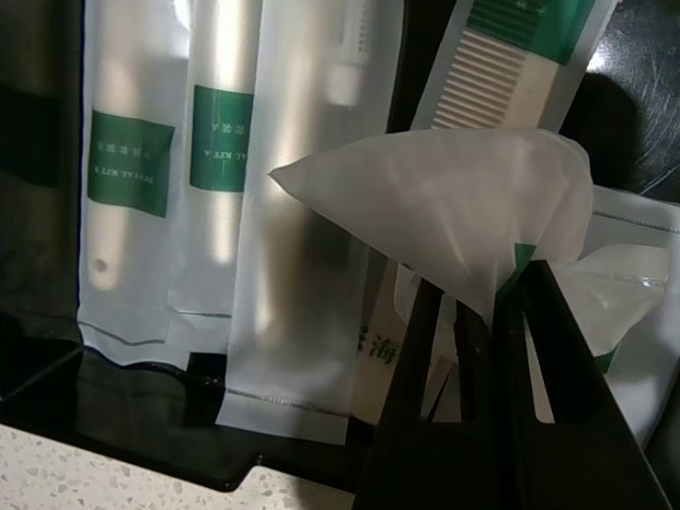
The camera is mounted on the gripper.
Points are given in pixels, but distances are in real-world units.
The distance separating the point at (111, 363) and the point at (572, 65) is roughly 0.178 m.
The photo places the point at (6, 496) at a depth of 0.260 m.
Between the point at (572, 65) and the point at (322, 327), the nearer to the camera turns out to be the point at (572, 65).
Out of the point at (640, 123) and the point at (111, 363), closest to the camera is the point at (640, 123).
The point at (247, 64) has a depth from the camera of 0.169 m.
The range from the camera to the point at (662, 314) is 0.158 m.
